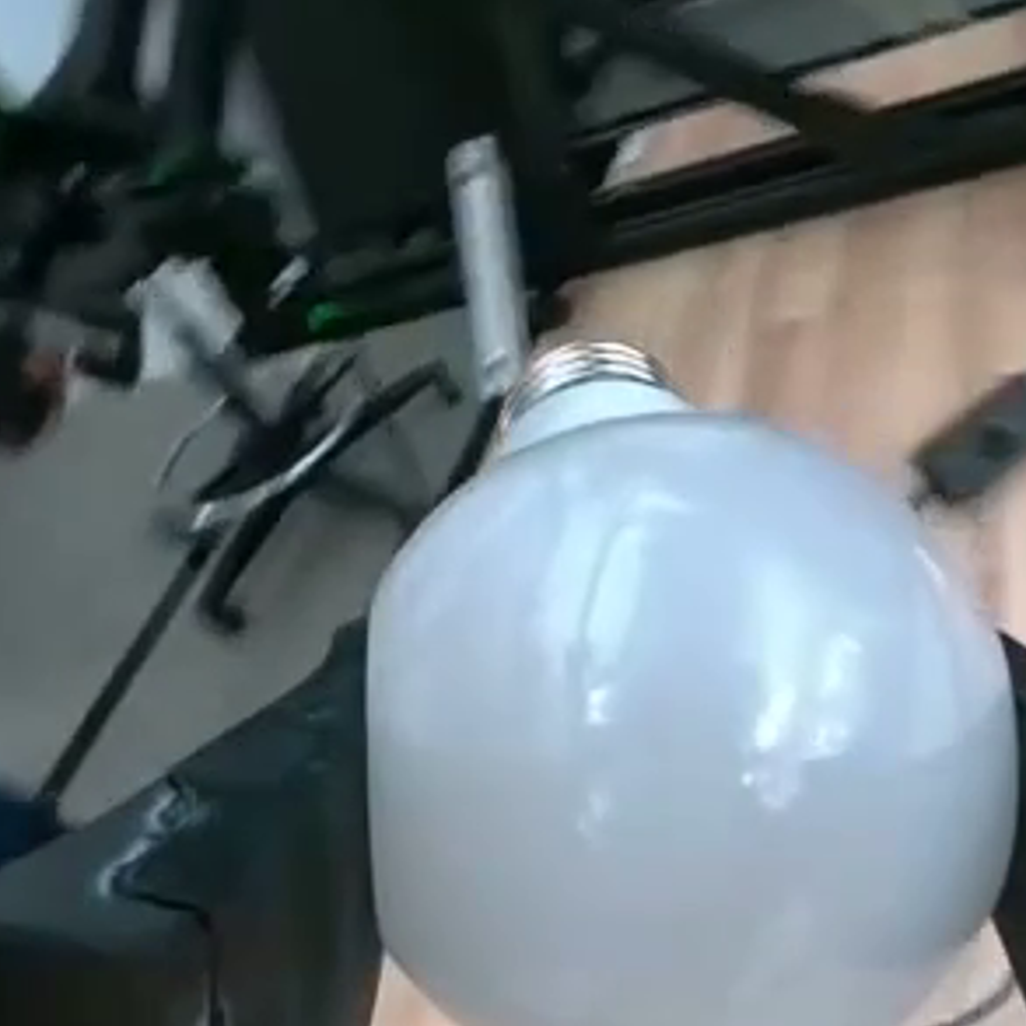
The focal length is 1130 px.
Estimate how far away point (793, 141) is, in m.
0.690
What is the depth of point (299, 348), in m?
0.841
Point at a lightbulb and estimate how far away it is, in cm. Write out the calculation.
Location: (688, 691)
Endpoints: (398, 561), (950, 957)
Size in pixels = sqrt((950 - 398)^2 + (957 - 561)^2) = 679 px
True size: about 5.4 cm
Distance from the camera = focal length * true size / size in pixels = 1130 * 5.4 / 679 = 9.0 cm
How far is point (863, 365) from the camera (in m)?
0.543
